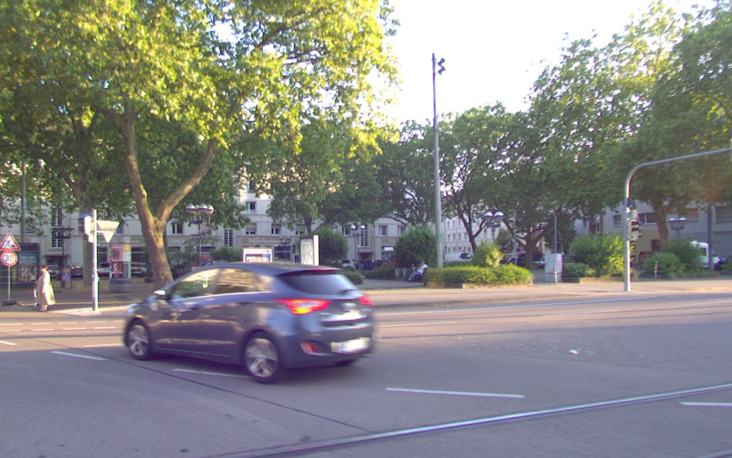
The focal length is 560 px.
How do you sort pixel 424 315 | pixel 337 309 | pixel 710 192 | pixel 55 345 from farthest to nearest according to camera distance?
pixel 710 192 > pixel 55 345 > pixel 424 315 > pixel 337 309

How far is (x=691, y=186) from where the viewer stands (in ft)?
131

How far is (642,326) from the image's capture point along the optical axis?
1388 cm

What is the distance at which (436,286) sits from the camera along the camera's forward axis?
2920cm

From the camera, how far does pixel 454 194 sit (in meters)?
77.5

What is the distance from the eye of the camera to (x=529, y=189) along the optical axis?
6140 centimetres

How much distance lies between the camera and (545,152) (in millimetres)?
60729

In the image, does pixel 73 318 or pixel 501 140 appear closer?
pixel 73 318

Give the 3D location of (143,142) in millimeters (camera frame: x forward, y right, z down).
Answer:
(32269, -13207, -5052)

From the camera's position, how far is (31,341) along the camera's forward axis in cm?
1053

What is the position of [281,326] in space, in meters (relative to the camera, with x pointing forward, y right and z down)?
(6.30, -0.96, 1.07)

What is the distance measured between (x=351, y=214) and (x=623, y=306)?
1620 inches

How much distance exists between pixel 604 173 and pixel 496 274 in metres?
26.8

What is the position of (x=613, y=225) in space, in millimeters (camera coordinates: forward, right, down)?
(78233, 31973, -444)

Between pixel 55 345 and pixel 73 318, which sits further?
pixel 73 318

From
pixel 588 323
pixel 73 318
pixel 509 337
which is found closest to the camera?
pixel 509 337

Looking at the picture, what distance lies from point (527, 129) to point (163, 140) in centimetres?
3876

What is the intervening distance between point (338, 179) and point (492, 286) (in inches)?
389

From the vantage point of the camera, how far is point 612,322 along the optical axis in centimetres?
1476

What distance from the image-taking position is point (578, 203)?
183ft

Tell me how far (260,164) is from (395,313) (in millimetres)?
26964

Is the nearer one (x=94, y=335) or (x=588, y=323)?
(x=94, y=335)

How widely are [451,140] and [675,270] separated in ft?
113
